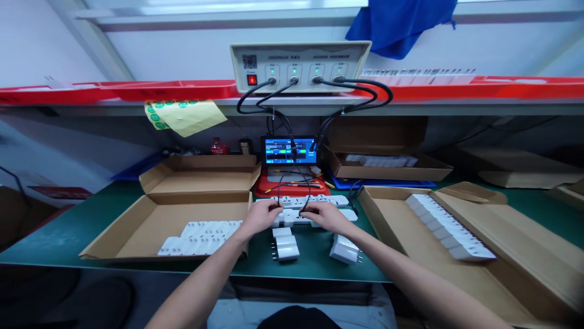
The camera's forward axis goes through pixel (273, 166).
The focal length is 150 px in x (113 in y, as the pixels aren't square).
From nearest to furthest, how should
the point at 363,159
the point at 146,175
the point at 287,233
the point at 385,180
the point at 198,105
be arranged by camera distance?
the point at 198,105 → the point at 287,233 → the point at 146,175 → the point at 385,180 → the point at 363,159

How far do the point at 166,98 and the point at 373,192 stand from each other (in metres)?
0.814

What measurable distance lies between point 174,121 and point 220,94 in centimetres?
16.0

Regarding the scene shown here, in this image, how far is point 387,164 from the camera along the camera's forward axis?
0.748 m

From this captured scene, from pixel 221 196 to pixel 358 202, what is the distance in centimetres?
57.4

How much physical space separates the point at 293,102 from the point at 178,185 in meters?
0.636

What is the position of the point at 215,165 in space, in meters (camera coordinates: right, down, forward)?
(-0.298, -0.004, 0.744)

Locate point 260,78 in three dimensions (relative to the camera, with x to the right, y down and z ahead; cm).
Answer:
(-3.4, -30.1, 37.7)

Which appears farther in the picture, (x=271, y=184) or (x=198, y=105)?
(x=271, y=184)

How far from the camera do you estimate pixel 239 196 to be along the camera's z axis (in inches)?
24.90

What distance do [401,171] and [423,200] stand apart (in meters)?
0.161

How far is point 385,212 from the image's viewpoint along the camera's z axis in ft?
2.091

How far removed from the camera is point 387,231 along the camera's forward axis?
0.431 meters

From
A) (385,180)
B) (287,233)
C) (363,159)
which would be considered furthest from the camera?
(363,159)

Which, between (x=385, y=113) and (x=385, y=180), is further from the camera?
(x=385, y=180)

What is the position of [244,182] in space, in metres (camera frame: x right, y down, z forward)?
(-0.130, 0.103, 0.660)

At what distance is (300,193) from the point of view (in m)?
0.619

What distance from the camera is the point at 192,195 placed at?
2.037 ft

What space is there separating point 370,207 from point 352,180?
0.730 ft

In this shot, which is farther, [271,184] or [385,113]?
[271,184]

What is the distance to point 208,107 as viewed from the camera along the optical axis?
38.6 cm

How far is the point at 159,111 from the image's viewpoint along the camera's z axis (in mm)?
384

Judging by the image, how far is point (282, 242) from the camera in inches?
16.55
